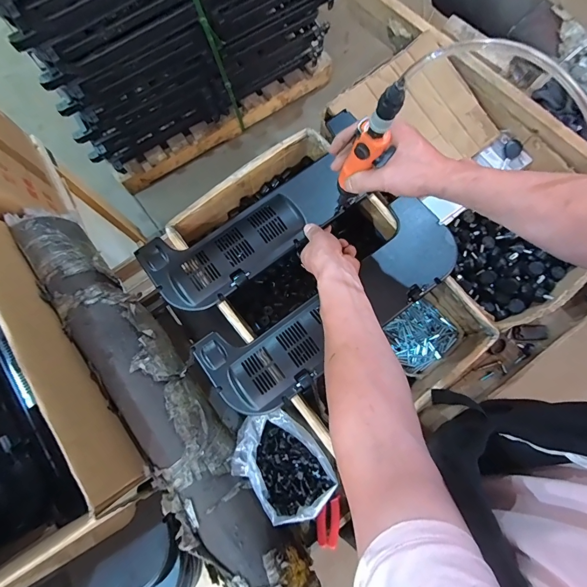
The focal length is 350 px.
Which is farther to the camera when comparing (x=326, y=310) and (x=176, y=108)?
(x=176, y=108)

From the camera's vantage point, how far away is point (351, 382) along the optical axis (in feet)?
1.25

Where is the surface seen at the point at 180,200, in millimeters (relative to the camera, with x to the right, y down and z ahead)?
(-529, -437, 1645)

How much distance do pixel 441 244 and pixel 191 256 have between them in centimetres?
43.2

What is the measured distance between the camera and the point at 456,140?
71.6 cm

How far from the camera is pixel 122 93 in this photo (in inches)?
47.28

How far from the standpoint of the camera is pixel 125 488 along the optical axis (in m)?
0.53

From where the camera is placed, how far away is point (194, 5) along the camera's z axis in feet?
3.34

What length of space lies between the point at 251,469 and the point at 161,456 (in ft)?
0.47

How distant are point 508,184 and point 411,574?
38.4 centimetres

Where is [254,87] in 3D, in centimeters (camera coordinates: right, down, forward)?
(-17.2, -91.0, 154.5)

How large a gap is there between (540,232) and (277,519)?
0.55 m

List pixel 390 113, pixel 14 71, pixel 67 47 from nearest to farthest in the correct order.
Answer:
pixel 390 113 < pixel 67 47 < pixel 14 71

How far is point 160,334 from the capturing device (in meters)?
0.62

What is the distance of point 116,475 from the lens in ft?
1.72

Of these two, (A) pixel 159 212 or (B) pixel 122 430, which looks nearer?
(B) pixel 122 430

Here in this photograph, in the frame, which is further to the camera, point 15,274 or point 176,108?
point 176,108

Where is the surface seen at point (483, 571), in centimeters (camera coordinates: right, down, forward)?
(12.6, 18.4, 23.2)

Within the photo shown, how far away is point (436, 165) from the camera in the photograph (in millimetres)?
414

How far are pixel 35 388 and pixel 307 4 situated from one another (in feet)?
5.12

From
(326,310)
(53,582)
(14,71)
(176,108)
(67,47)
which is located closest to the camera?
(326,310)

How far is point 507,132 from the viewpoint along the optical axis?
2.370 ft

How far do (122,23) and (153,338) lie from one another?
985 mm
